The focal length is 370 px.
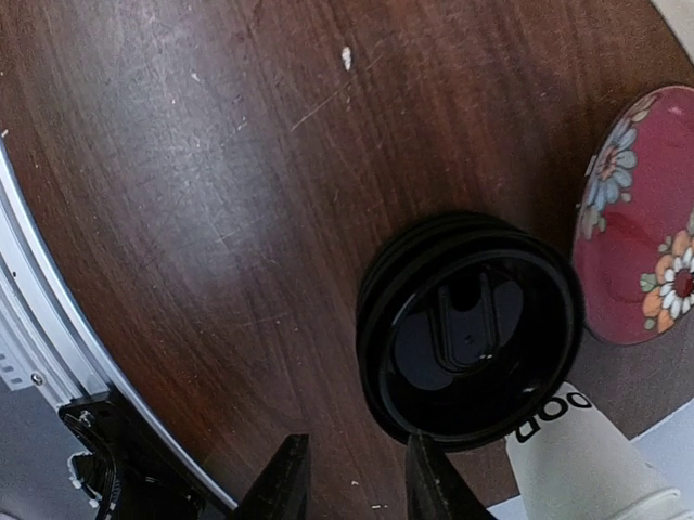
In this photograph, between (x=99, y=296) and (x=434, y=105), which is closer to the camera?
(x=434, y=105)

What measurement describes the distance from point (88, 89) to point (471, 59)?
0.568 ft

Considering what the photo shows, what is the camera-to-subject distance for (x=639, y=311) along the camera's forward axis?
182 millimetres

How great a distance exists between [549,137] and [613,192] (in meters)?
0.05

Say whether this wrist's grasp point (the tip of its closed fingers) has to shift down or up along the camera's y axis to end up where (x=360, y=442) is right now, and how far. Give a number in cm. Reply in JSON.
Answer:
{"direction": "down", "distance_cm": 6.5}

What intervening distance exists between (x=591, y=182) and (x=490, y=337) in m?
0.09

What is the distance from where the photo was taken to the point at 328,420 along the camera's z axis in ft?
0.68

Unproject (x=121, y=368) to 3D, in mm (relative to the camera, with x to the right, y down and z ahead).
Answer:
(-139, 67, 185)

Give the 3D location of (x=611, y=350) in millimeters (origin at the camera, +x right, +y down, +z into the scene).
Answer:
(179, 65, 206)

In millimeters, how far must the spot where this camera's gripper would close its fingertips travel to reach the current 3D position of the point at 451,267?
61

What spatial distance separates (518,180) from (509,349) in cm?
7.8

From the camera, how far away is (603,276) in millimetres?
171

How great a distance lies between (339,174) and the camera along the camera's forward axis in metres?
0.15

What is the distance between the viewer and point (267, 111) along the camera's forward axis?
0.14m

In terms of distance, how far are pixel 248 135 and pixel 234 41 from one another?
4.1cm

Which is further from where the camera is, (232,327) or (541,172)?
(232,327)

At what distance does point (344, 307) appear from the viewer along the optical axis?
17.7cm

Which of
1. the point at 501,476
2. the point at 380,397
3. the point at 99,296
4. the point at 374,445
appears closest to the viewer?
the point at 380,397

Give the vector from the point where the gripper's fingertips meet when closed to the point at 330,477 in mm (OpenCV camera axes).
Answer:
(-18, 102, 138)

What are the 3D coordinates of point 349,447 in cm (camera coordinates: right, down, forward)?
(-0.2, 12.4, 21.8)

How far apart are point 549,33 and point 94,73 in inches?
8.26

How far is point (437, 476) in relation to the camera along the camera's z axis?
0.228ft

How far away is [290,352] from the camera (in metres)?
0.18

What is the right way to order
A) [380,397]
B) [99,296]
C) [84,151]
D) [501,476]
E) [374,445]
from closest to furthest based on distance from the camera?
[380,397] < [84,151] < [99,296] < [374,445] < [501,476]

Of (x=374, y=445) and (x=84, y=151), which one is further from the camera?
(x=374, y=445)

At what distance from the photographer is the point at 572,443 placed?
16.3 centimetres

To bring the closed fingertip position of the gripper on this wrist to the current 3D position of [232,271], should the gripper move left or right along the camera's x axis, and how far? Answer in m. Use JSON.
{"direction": "left", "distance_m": 0.058}
